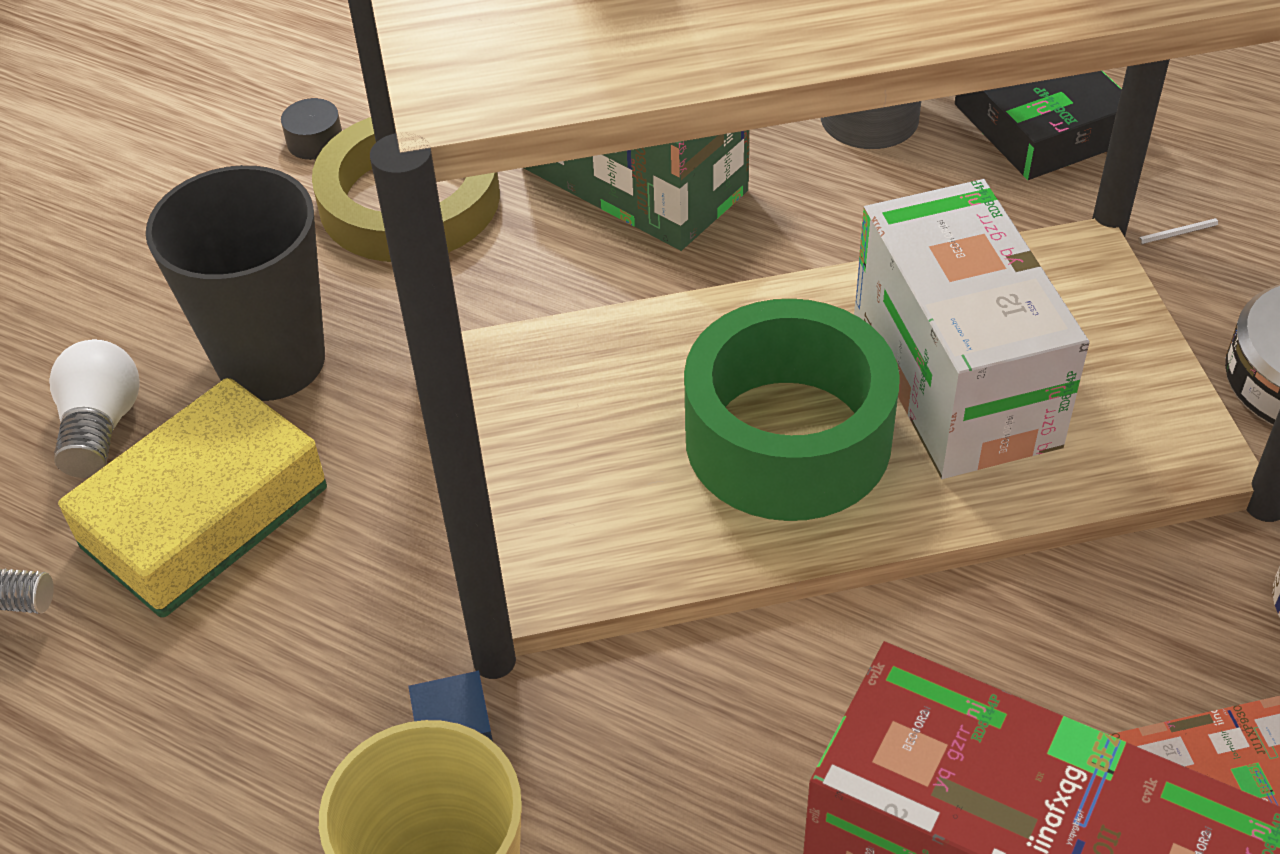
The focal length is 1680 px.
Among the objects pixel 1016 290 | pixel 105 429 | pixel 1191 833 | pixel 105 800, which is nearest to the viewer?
pixel 1191 833

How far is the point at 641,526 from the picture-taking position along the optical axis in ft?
2.647

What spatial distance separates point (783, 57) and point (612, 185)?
0.388 meters

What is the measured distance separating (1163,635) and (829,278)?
0.264 m

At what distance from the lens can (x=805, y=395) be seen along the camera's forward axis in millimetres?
858

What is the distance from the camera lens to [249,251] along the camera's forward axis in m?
0.888

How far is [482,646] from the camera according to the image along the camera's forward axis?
751mm

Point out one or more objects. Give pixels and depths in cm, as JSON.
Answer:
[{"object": "cup", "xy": [256, 305], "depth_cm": 82.4}]

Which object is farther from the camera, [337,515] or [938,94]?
[337,515]

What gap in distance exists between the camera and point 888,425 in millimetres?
792

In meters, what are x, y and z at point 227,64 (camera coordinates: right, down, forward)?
(-0.266, -0.233, 1.079)

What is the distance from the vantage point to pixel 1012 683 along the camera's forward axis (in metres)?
0.760

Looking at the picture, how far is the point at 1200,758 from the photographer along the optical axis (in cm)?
71.3

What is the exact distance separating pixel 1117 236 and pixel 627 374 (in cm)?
28.6

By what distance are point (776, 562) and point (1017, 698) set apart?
0.280 m

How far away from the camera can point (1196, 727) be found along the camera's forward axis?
723 millimetres

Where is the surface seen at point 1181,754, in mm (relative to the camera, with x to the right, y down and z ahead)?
(231, 140, 715)

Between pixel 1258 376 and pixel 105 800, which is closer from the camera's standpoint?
pixel 105 800
